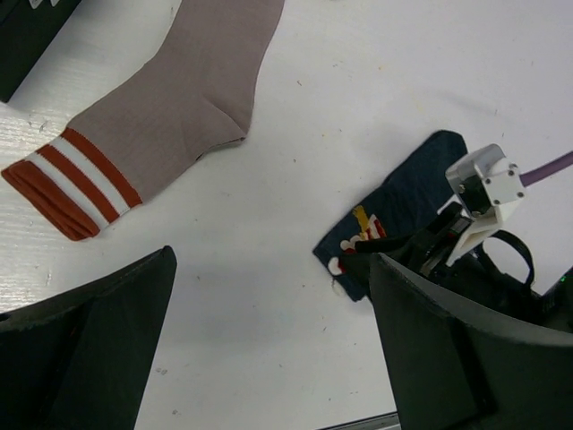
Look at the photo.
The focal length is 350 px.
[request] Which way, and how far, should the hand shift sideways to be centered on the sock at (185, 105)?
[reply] 7.7 centimetres left, roughly.
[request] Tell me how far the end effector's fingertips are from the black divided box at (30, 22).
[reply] 20.4 centimetres from the fingertips.
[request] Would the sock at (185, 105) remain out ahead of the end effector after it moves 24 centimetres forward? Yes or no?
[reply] No
